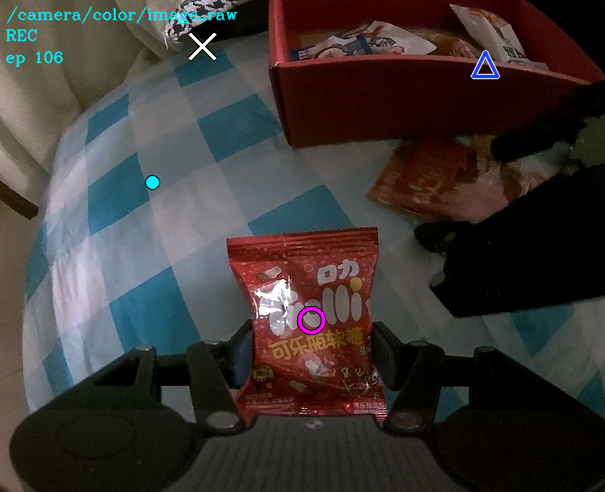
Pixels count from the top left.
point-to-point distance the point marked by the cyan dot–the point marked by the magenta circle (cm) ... 16
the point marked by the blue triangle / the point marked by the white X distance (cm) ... 29
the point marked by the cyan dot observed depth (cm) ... 21
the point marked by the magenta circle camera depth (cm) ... 14
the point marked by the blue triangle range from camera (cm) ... 14
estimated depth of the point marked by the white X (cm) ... 28
